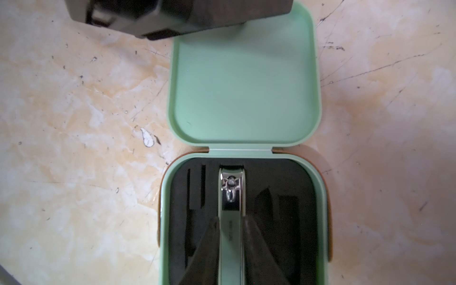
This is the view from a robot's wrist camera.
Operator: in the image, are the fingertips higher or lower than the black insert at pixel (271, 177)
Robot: Lower.
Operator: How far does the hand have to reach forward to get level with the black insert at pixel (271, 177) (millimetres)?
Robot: Approximately 28 millimetres.
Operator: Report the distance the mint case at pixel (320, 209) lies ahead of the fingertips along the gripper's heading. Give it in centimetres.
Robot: Approximately 1.7 centimetres.
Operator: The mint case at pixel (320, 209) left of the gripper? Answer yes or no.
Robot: No.
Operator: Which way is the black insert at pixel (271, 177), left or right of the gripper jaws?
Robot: Right.
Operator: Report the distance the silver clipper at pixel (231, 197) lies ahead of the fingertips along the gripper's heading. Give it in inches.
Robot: Approximately 0.8 inches.
